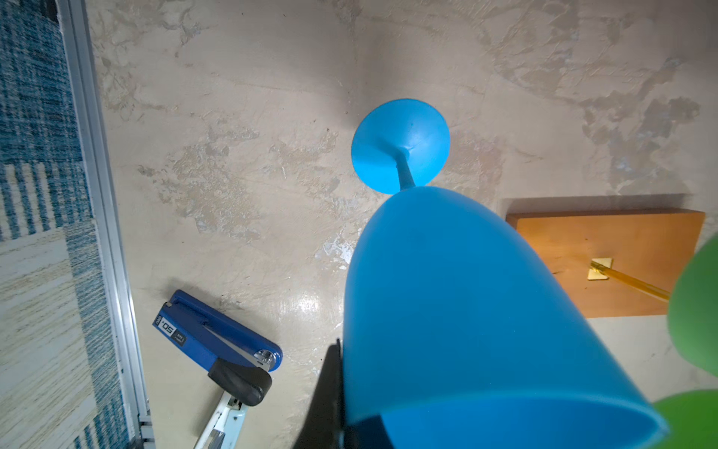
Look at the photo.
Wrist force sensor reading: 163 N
1. The blue stapler at (217, 330): more than 60 centimeters from the lens or not?
No
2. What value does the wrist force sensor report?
163 N
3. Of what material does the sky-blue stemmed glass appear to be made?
It appears to be made of plastic.
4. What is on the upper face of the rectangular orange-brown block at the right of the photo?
A small gold-coloured square plate
5. Depth comparison between the spot at pixel (361, 70) and the spot at pixel (85, 109): which is farther? Use a full sentence.
Of the spot at pixel (361, 70) and the spot at pixel (85, 109), the one with the larger depth is the spot at pixel (85, 109).
6. What's the distance to the spot at pixel (580, 210) from the camera position? Use a full sentence.
In camera coordinates, the spot at pixel (580, 210) has a depth of 29.3 centimeters.
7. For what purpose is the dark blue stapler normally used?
It is normally used to fasten sheets of paper together with metal staples.
8. For this image, determine the depth of the spot at pixel (165, 427). Use a full sentence.
The spot at pixel (165, 427) lies at roughly 34.8 centimeters from the camera.
